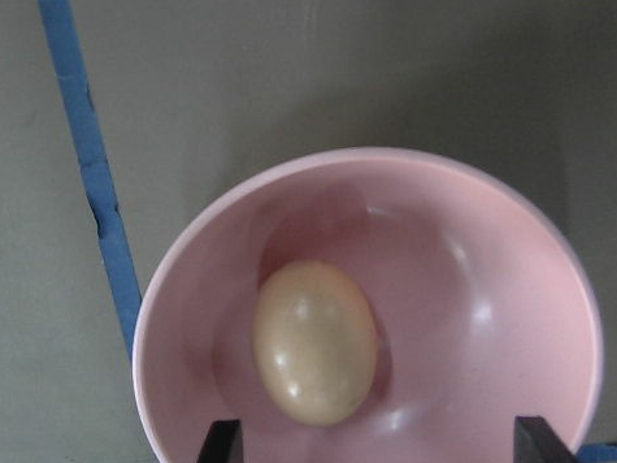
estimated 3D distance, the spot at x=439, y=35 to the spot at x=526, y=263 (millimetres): 79
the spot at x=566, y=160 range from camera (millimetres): 206
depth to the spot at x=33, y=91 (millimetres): 203
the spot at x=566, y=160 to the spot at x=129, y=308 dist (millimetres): 167
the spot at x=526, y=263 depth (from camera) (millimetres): 177
